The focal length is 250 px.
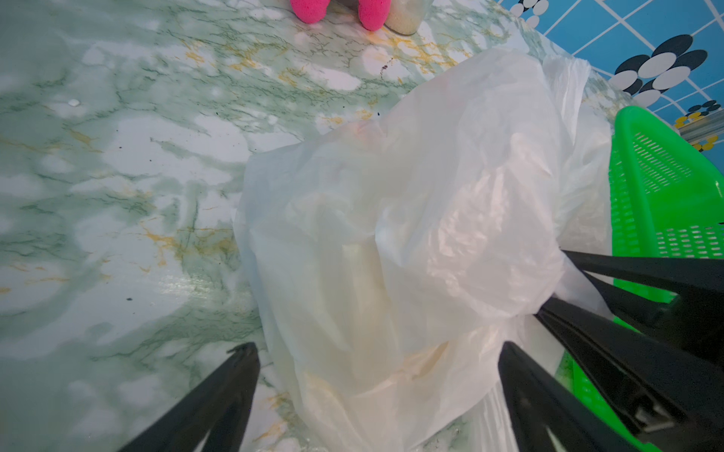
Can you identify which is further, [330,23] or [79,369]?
[330,23]

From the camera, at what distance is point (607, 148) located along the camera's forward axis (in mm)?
174

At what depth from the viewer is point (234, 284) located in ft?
0.57

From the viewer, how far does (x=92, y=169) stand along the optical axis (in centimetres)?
16.1

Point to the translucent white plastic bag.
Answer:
[391,234]

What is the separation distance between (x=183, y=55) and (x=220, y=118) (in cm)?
5.7

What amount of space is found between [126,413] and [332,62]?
0.945 feet

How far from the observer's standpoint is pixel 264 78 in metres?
0.23

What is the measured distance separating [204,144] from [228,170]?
25 mm

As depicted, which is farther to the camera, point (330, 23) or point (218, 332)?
point (330, 23)

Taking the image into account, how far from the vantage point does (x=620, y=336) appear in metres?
0.12

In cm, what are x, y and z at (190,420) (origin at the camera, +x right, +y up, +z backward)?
(-4.6, -4.9, -6.2)

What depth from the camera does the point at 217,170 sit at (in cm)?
18.9

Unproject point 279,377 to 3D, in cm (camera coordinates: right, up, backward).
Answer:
(-6.6, -10.5, -16.8)

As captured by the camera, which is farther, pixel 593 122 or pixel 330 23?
pixel 330 23

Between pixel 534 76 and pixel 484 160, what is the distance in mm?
60

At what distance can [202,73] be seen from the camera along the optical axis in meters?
0.20

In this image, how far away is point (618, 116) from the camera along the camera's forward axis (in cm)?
28.4
